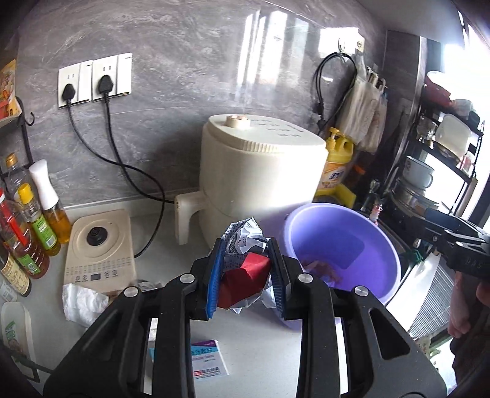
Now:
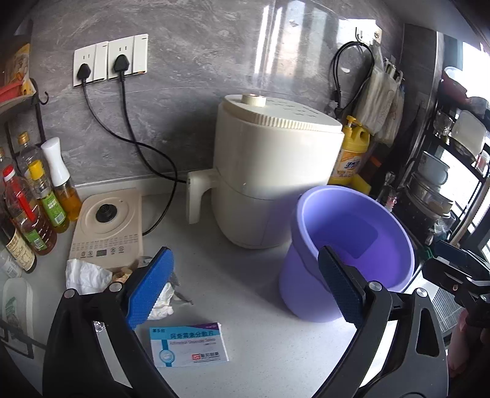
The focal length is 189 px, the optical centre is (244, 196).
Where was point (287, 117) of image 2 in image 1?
[272, 141]
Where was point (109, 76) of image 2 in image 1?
[93, 97]
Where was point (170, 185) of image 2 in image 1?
[158, 206]
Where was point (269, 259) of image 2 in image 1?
hidden
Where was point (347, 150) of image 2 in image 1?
[331, 161]
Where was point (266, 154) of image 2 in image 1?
[252, 179]
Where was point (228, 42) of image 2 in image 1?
[212, 60]
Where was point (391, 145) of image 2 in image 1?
[375, 152]
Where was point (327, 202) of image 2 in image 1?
[313, 219]
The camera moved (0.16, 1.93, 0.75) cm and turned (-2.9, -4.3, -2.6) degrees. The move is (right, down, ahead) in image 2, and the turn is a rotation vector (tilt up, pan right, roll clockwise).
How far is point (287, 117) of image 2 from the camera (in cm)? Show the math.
Same point in image 1: (272, 141)
Lens distortion: too large to triangulate
Estimated depth ~ 21.9 cm
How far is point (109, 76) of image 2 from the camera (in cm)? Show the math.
Same point in image 1: (93, 97)
Lens distortion: too large to triangulate
Estimated depth ~ 24.1 cm
